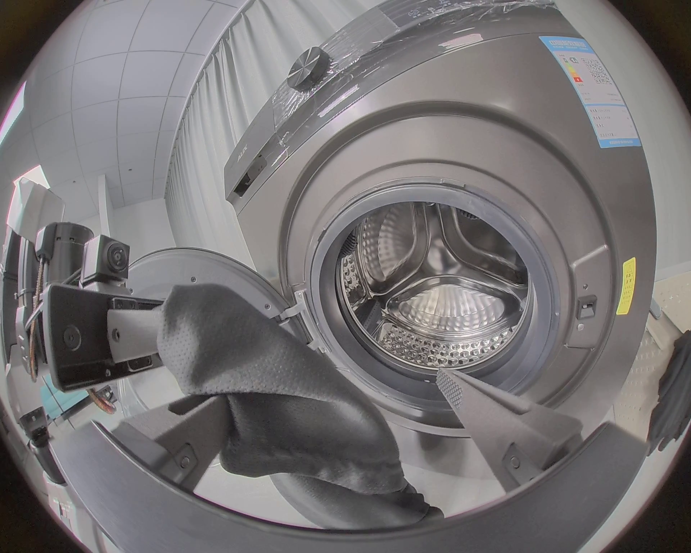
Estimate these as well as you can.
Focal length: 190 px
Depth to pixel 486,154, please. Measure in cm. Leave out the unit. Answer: 11.6
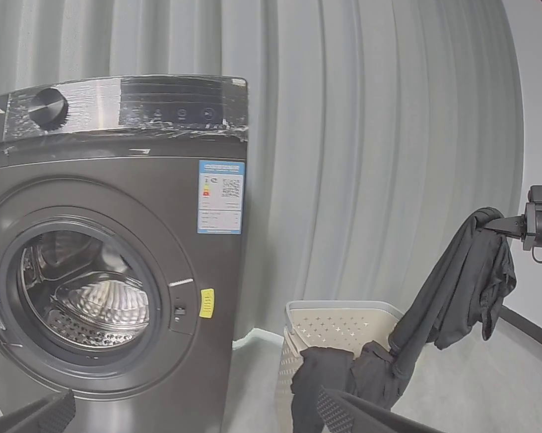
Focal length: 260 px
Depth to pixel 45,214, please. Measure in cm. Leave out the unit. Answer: 31.0
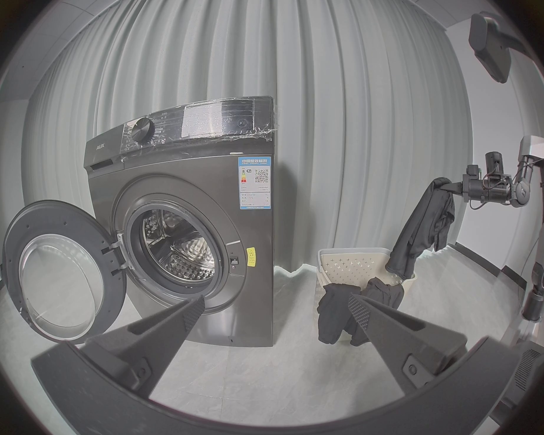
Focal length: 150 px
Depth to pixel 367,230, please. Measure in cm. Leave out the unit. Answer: 99.2
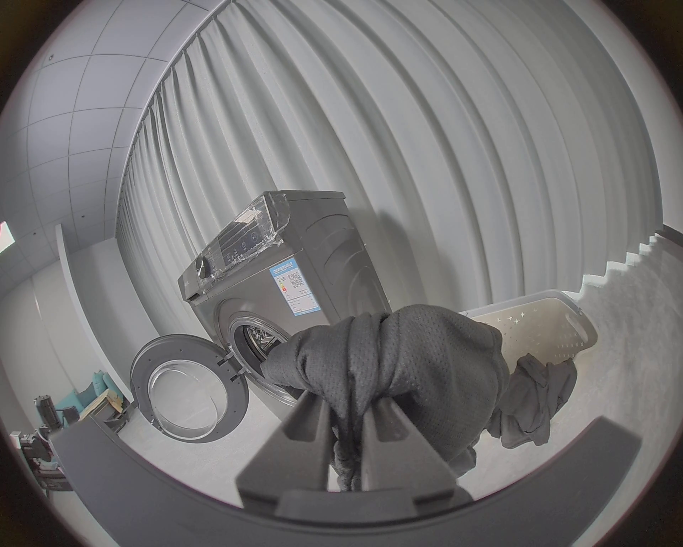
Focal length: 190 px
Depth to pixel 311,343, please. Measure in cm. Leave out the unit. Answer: 8.3
